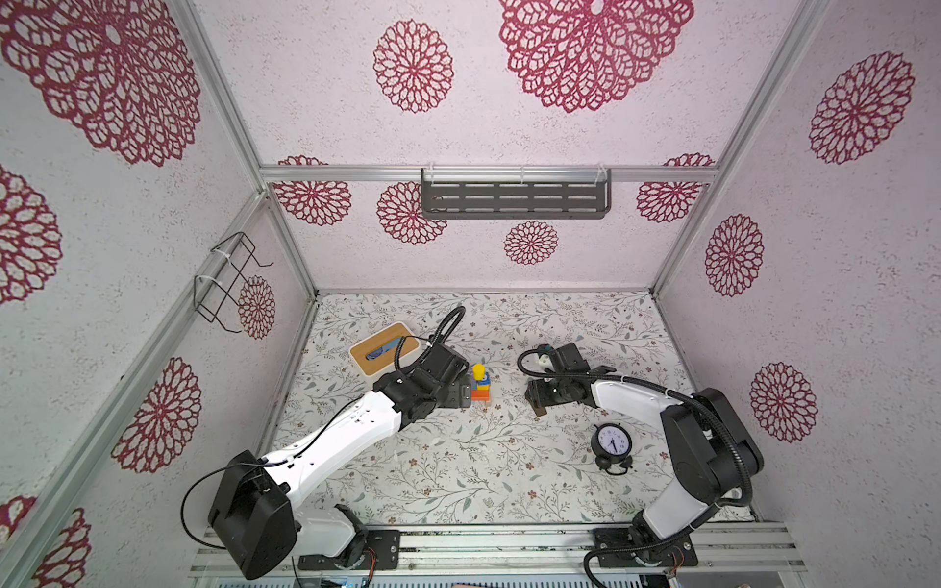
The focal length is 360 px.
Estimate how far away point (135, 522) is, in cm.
61.6
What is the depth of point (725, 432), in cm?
51.2
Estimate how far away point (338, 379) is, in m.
1.02
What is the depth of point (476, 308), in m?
1.20
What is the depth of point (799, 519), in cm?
75.8
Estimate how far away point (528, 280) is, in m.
1.26
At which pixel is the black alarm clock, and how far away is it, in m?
(611, 443), 0.875 m
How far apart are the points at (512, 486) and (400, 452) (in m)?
0.28
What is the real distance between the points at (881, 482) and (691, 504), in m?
0.37
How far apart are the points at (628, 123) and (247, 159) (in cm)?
92.7
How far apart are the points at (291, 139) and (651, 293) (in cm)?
117.5
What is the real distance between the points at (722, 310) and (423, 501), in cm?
91.3
